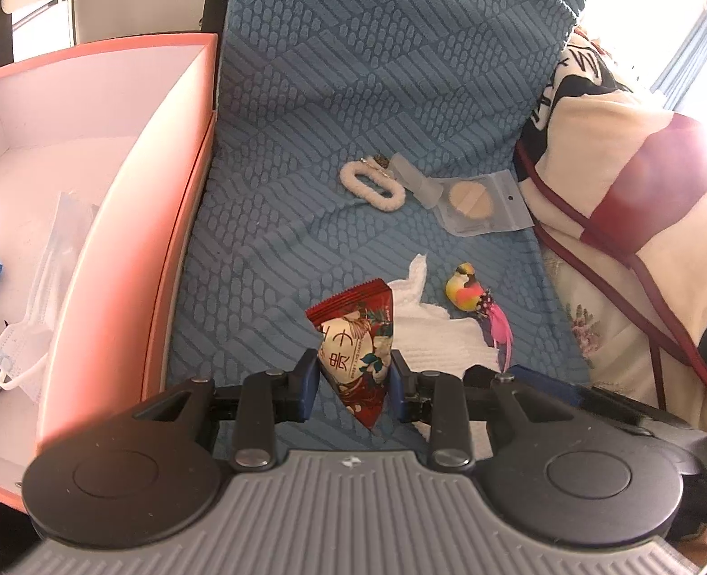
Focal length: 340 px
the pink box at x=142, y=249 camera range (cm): 15.3
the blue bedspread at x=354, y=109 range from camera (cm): 31.4
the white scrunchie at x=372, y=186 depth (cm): 33.5
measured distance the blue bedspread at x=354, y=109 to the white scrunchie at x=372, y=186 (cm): 8.2
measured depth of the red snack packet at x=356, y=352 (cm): 13.7
